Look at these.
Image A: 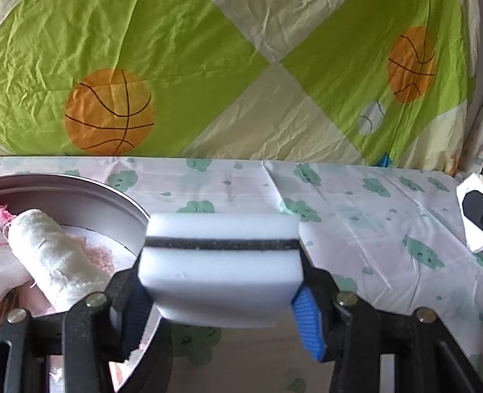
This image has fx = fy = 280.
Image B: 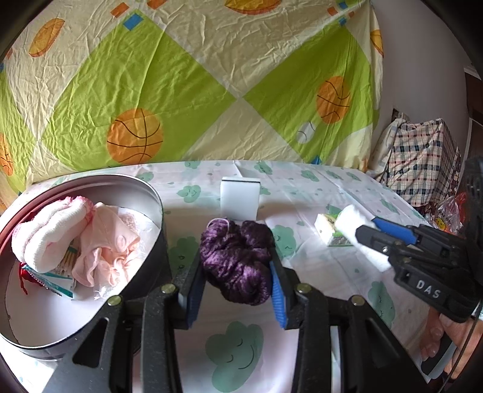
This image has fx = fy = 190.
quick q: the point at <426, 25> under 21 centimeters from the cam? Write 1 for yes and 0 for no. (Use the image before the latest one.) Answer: 0
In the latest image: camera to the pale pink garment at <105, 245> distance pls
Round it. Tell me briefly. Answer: It's about 13 centimeters away.
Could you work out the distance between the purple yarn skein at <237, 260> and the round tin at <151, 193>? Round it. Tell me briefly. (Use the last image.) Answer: About 15 centimeters apart.
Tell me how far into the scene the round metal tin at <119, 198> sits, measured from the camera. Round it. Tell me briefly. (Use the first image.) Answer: The depth is 21 centimeters.
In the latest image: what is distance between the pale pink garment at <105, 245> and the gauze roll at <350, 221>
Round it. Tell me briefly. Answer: Roughly 23 centimeters.
